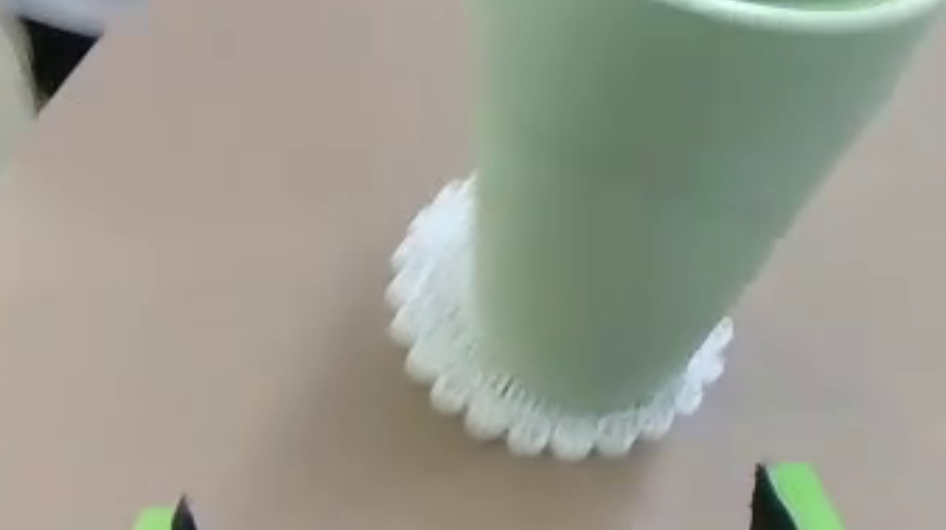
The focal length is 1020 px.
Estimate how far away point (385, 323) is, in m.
0.260
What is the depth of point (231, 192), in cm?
28.0
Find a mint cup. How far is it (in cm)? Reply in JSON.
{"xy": [691, 65], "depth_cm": 13.5}
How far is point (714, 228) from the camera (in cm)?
17.0
